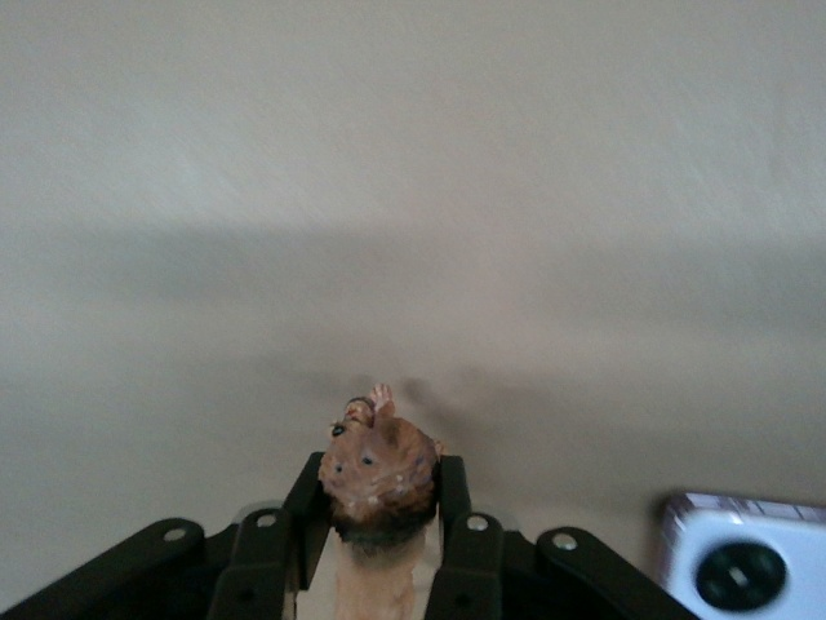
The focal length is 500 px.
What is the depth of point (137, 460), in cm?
23.2
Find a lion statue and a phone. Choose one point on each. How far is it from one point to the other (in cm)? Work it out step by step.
Lion statue: pixel (377, 486), depth ≈ 12.7 cm
Phone: pixel (742, 562), depth ≈ 18.3 cm
Gap across the image ≈ 13.9 cm
Depth gap = 18.3 − 12.7 = 5.6 cm
Straight-line distance = √(gap across the image² + depth gap²) = √(13.9² + 5.6²) = 15.0 cm
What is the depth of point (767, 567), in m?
0.182
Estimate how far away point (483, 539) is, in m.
0.113
